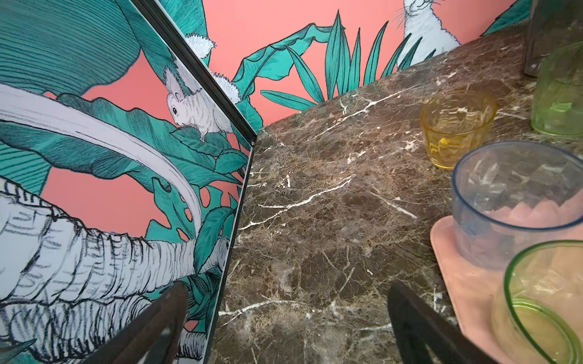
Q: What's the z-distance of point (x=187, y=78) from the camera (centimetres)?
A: 54.8 cm
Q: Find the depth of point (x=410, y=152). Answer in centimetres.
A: 38.8 cm
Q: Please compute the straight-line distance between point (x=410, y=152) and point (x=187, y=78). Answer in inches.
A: 22.0 in
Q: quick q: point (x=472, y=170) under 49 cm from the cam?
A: Yep
